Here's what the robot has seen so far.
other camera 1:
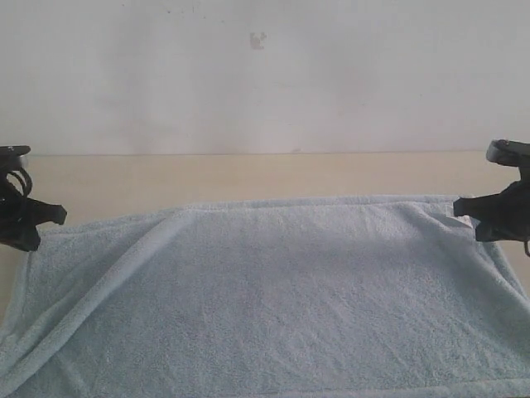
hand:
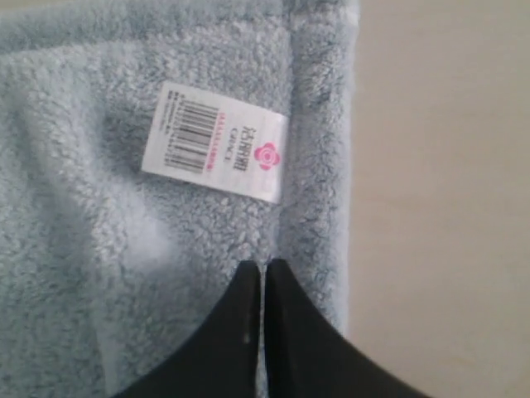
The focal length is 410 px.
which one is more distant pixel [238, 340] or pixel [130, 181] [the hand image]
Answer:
Pixel [130, 181]
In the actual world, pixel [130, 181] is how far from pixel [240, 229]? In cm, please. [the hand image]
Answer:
4.4cm
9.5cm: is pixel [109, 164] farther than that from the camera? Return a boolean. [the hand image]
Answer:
True
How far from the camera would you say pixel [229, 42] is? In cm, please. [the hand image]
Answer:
15.4cm
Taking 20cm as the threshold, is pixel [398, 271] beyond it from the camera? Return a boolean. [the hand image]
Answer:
False
